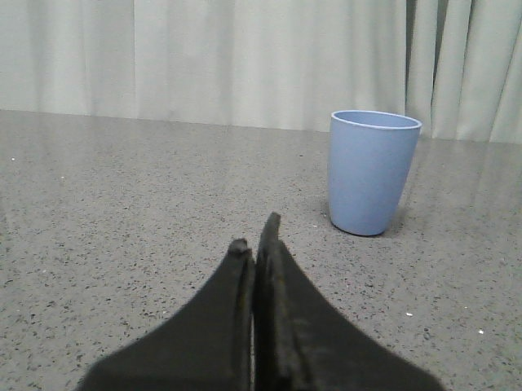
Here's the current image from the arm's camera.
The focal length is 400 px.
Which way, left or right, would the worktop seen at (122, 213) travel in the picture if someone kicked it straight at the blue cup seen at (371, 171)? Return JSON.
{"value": "right"}
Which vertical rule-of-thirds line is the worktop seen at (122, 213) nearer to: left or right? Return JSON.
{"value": "left"}
